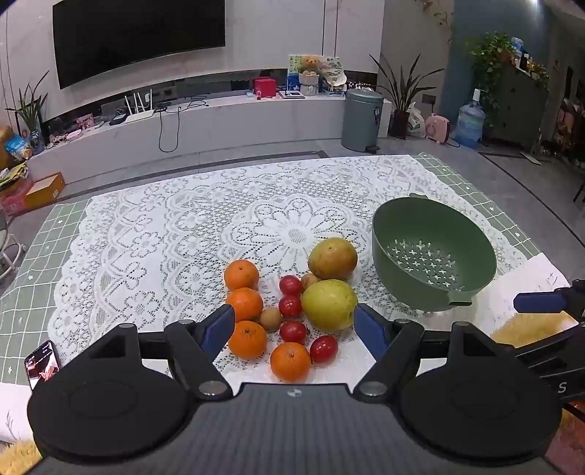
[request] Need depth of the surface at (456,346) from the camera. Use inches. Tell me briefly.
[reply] The surface at (456,346) sits 2.9 in from the camera.
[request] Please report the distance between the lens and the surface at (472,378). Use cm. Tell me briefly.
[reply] In this image, the depth of the surface at (472,378) is roughly 5.5 cm.
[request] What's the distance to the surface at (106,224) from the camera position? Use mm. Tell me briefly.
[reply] The surface at (106,224) appears at a camera distance of 475 mm.
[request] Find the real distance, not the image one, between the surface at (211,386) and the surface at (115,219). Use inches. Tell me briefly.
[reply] The surface at (211,386) and the surface at (115,219) sit about 22.1 in from each other.
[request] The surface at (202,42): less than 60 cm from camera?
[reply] No
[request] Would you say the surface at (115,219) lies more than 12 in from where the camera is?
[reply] Yes
